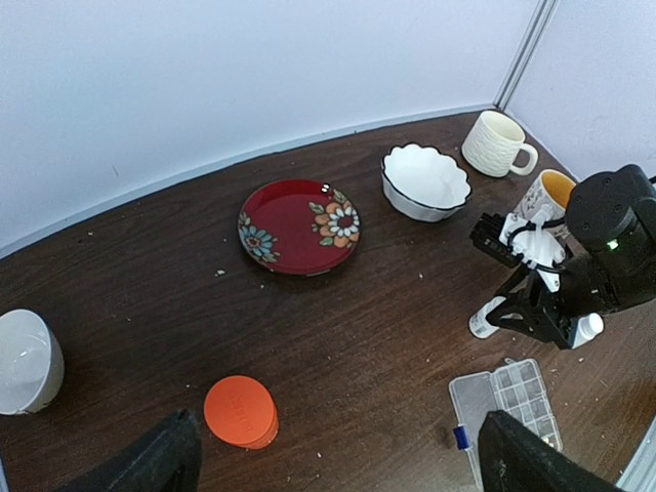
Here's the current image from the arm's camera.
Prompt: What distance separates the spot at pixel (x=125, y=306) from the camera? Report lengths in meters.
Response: 0.358 m, roughly.

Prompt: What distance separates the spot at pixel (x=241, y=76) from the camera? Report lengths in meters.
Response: 0.428 m, roughly.

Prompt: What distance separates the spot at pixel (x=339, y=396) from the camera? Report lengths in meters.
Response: 0.342 m, roughly.

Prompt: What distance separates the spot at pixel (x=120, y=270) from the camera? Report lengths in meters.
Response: 0.383 m, roughly.

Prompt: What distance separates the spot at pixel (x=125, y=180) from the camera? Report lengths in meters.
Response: 0.448 m, roughly.

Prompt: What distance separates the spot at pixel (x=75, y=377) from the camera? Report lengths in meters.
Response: 0.299 m, roughly.

